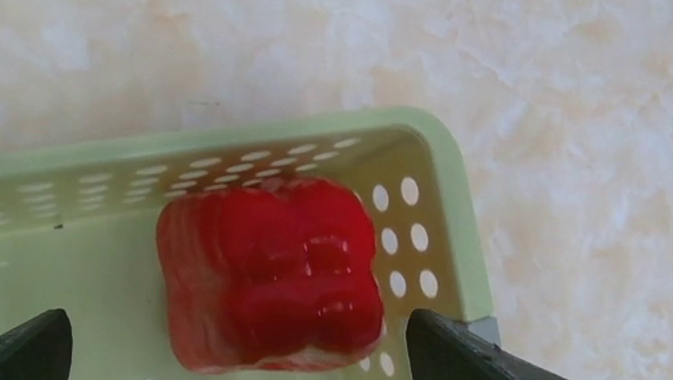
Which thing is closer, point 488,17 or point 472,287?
point 472,287

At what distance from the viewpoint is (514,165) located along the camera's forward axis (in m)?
0.295

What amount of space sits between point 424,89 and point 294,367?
0.532 feet

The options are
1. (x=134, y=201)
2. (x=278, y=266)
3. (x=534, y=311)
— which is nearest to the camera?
(x=278, y=266)

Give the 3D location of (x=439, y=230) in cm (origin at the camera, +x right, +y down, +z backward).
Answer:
(3.0, 1.2, -17.4)

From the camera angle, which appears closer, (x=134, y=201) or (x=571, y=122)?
(x=134, y=201)

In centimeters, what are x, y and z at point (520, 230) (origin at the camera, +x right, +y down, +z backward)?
(8.8, 2.0, -29.2)

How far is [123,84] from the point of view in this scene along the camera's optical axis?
0.712 ft

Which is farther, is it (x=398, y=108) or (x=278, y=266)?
(x=398, y=108)

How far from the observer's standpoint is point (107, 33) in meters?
0.217

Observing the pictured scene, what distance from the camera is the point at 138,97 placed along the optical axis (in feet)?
0.719

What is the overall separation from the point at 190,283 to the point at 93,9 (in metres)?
0.122

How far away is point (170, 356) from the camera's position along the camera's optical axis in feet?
0.687

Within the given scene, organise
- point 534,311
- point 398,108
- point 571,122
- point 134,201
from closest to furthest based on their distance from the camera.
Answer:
point 398,108
point 134,201
point 534,311
point 571,122

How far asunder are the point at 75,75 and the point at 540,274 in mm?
230

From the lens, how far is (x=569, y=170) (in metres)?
0.311

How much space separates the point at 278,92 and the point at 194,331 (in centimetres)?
11.7

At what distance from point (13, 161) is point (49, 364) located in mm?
47

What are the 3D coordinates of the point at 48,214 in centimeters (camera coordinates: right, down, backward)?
(-9.5, 0.8, -17.8)

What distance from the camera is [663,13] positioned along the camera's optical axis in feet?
1.172

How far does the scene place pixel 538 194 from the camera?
0.982 feet

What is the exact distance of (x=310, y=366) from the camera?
154 mm

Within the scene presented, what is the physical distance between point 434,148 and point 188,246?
76 millimetres
